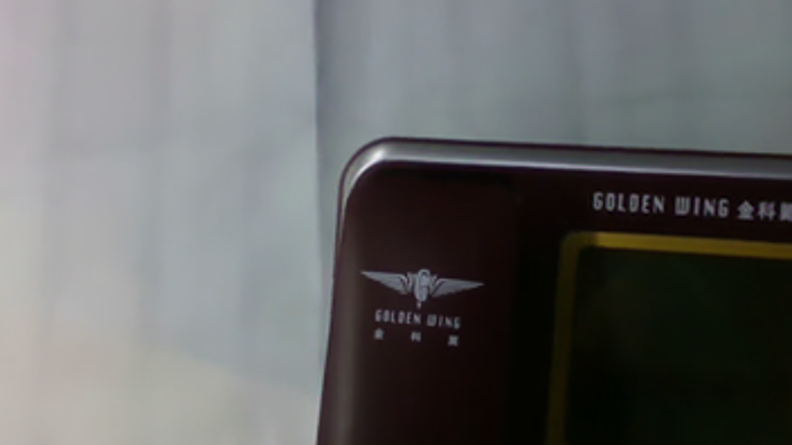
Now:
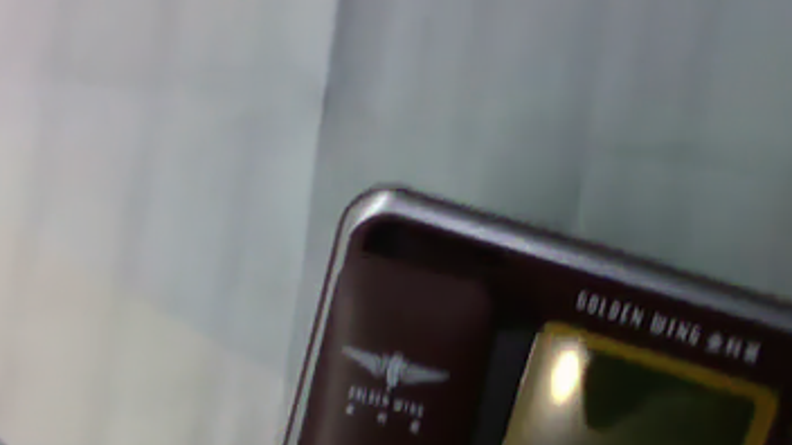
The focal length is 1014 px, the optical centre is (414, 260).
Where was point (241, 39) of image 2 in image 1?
[227, 80]
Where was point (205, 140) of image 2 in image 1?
[207, 177]
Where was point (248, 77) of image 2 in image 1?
[239, 112]
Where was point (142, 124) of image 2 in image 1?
[144, 177]
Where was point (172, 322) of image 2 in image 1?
[198, 359]
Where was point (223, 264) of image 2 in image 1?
[242, 289]
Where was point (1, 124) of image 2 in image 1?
[8, 209]
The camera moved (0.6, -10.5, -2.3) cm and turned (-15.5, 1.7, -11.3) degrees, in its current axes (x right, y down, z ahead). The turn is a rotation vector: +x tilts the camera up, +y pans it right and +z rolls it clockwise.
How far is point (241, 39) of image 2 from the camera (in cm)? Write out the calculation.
In image 1: (227, 80)
Lens distortion: small
Corrected for the turn = (227, 80) rotated by (15.5, -1.7, 11.3) degrees = (248, -267)
Shift in y = -267 - 39 = -306 px
Pixels from centre = -267 - 260 = -527 px
Depth = (focal length * move down - pixels from centre * move ahead) / shift = (1014 * (-10.5) - (-527) * (-2.3)) / (-306) = (-10647 - 1212.1) / (-306) = -11859.1 / (-306) = 38.8 cm
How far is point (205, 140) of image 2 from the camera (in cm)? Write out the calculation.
In image 1: (207, 177)
Lens distortion: small
Corrected for the turn = (207, 177) rotated by (15.5, -1.7, 11.3) degrees = (211, -159)
Shift in y = -159 - 140 = -299 px
Pixels from centre = -159 - 260 = -419 px
Depth = (focal length * move down - pixels from centre * move ahead) / shift = (1014 * (-10.5) - (-419) * (-2.3)) / (-299) = (-10647 - 963.7) / (-299) = -11610.7 / (-299) = 38.8 cm
